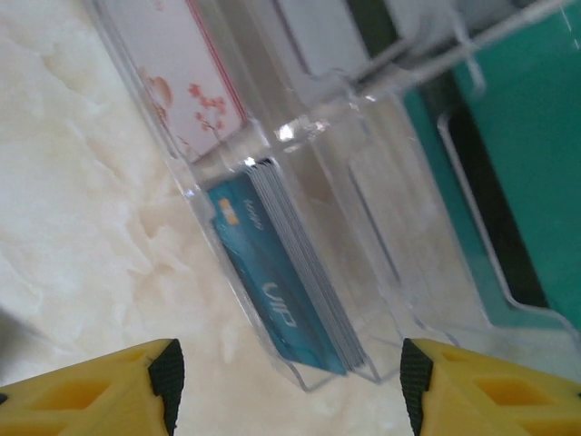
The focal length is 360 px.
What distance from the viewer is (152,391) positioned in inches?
2.95

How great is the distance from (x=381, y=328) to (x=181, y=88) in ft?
0.516

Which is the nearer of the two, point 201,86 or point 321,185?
point 201,86

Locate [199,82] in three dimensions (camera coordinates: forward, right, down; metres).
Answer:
(0.127, -0.033, -0.050)

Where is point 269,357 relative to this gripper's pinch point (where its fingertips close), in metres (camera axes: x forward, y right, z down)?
(0.086, -0.011, 0.033)

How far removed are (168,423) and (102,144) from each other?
0.121 meters

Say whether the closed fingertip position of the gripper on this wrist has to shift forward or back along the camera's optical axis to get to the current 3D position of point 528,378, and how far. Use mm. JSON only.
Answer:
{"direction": "back", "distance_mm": 25}

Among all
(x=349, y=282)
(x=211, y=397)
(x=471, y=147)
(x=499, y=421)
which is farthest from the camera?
(x=349, y=282)

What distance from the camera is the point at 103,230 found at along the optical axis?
0.156 m

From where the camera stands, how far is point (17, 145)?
146 mm

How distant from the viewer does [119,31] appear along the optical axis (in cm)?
15.3

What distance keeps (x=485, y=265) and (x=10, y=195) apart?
187 mm

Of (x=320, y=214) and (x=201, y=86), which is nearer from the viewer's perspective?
(x=201, y=86)

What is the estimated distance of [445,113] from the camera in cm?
11.1

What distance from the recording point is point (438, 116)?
0.372 ft

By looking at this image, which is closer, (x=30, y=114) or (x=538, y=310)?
(x=538, y=310)

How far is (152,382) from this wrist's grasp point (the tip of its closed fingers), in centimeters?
3.5

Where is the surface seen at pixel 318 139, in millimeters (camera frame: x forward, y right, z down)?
(186, 14, -43)

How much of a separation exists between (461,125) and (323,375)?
0.141 m

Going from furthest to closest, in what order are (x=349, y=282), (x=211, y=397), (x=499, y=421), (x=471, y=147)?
(x=349, y=282) → (x=211, y=397) → (x=471, y=147) → (x=499, y=421)

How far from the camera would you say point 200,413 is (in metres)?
0.169

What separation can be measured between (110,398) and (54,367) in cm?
11.6

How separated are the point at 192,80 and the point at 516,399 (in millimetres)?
132

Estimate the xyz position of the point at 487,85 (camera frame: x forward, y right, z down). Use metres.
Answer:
(0.100, 0.056, -0.038)

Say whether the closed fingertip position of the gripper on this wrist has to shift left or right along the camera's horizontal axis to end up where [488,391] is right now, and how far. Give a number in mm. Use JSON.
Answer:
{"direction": "right", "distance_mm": 39}

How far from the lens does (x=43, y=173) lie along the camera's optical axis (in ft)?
0.487

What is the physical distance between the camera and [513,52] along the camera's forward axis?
0.306 ft
